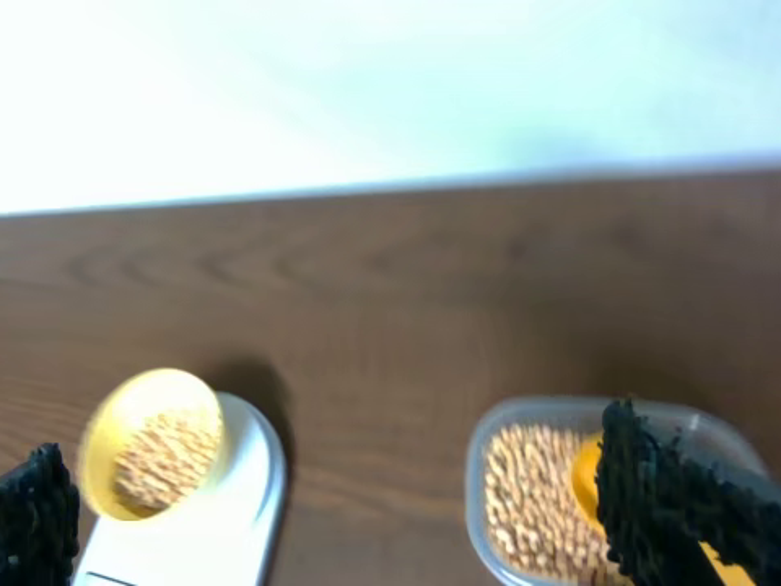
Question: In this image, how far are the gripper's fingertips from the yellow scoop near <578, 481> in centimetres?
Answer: about 30.5 cm

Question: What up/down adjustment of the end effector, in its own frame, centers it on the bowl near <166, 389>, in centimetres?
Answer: down 18.4 cm

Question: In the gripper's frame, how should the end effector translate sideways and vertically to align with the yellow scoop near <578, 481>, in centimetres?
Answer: right 16.6 cm, down 17.8 cm

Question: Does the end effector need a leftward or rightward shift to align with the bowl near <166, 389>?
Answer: left

